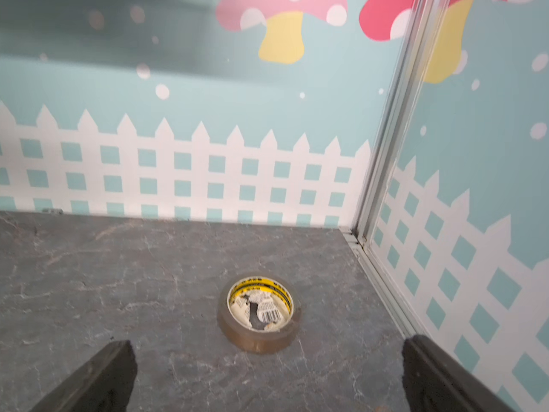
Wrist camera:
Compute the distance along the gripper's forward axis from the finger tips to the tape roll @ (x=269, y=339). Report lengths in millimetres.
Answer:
Still 151 mm.
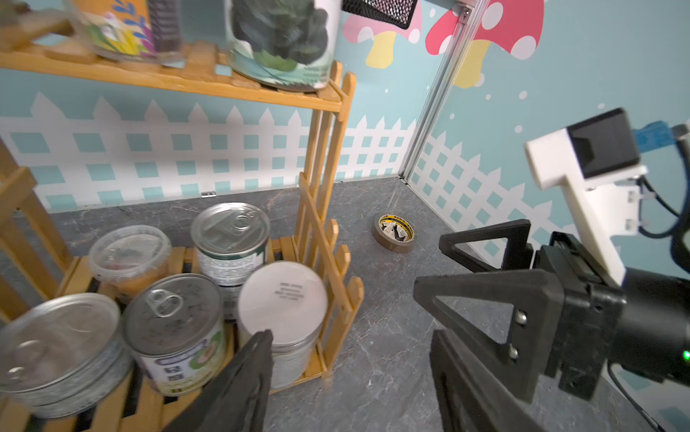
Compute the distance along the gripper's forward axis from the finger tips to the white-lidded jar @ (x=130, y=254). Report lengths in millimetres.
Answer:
Still 158 mm.
